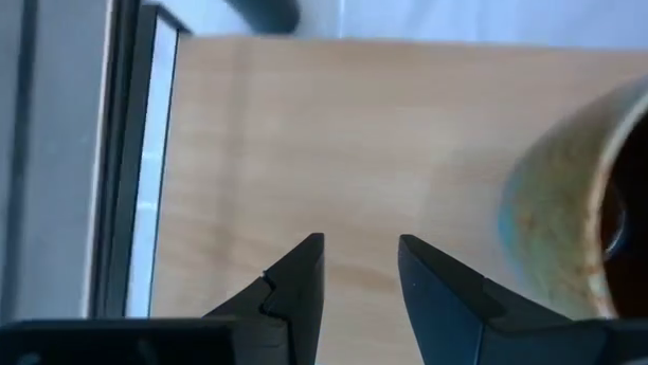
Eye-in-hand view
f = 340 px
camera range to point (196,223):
9in
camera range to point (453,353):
3in
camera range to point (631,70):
7in
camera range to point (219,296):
8in
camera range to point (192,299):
8in
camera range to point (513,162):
8in
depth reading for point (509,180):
8in
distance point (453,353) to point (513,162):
6in
